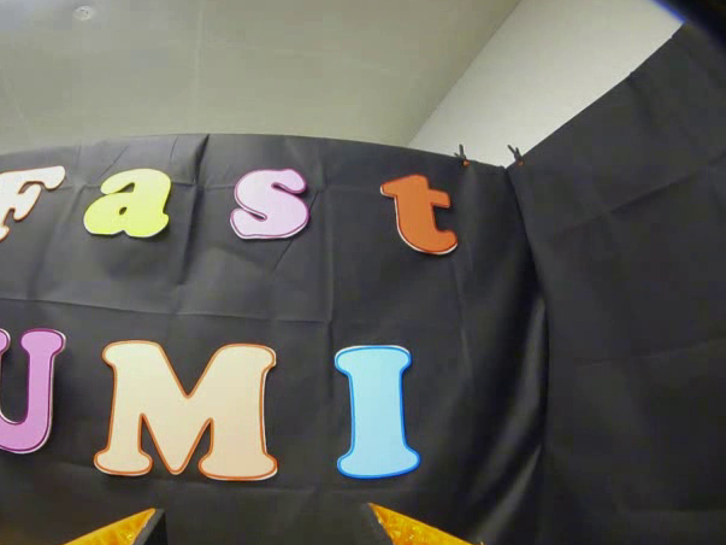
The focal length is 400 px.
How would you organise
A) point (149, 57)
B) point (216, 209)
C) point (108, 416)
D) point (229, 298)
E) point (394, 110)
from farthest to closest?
point (394, 110), point (149, 57), point (216, 209), point (229, 298), point (108, 416)

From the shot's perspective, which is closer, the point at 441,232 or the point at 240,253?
the point at 240,253

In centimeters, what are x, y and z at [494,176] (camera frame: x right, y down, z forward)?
(46.9, -38.6, 126.3)

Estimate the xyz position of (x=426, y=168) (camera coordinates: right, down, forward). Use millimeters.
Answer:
(213, -372, 1173)

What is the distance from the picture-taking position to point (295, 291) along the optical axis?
2.750ft

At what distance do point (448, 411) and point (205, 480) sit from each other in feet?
1.75

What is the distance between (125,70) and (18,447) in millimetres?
2274

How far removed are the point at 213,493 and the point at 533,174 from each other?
1.33 meters

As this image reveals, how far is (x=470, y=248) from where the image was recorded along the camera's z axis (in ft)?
3.45

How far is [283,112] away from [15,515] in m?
2.65

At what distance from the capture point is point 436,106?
7.758ft

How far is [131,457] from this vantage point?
540mm

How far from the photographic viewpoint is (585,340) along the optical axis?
85.3cm

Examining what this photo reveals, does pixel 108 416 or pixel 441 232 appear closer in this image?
pixel 108 416

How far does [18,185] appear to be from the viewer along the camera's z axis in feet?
2.60

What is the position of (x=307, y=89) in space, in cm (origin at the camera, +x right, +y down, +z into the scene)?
(-25.8, -131.0, 216.8)

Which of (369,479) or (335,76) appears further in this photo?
(335,76)

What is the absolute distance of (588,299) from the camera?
883mm

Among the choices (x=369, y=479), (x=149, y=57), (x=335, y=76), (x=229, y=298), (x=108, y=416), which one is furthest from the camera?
(x=335, y=76)

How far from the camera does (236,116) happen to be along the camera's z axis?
7.548 feet

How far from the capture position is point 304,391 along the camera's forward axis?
28.47 inches

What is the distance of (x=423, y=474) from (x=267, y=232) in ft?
2.33

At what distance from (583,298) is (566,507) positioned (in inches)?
22.92
